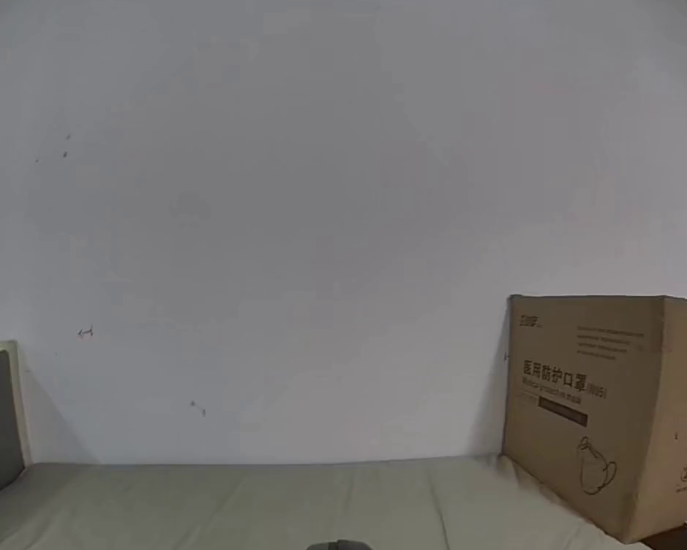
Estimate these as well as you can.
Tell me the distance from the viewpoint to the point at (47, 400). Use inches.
The depth is 39.3 in.
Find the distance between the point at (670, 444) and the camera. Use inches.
Its depth is about 23.8 in.
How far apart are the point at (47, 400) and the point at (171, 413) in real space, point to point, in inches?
Estimated: 16.2 in.
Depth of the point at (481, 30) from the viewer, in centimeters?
Roughly 125.5 cm from the viewpoint.
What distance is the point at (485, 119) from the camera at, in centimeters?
That's 122.7 cm.
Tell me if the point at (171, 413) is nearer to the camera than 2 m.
Yes
